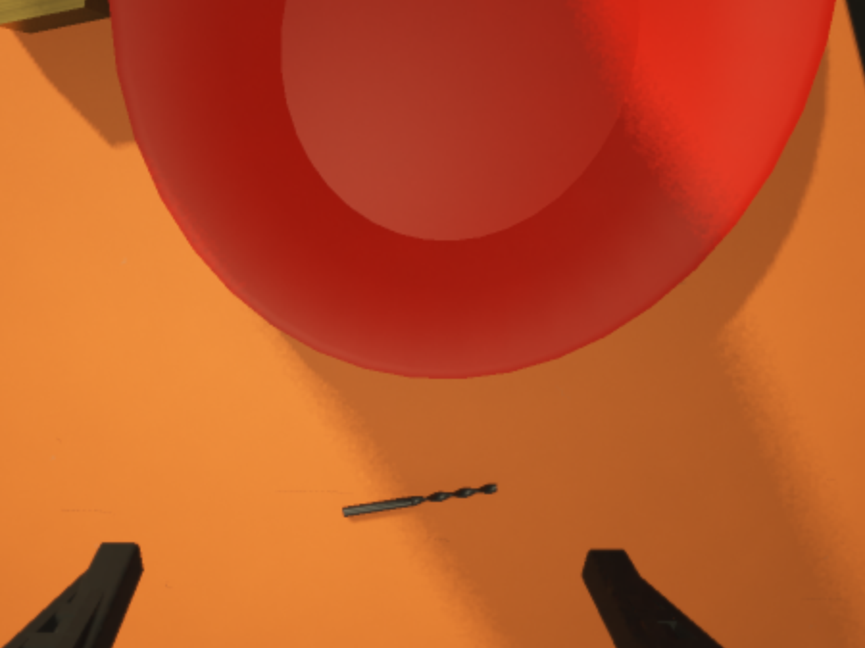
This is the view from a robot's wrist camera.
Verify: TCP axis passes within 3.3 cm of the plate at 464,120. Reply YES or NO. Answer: NO
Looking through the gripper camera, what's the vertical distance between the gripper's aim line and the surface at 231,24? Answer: up 9 cm
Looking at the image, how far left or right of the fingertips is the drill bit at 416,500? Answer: right 2 cm
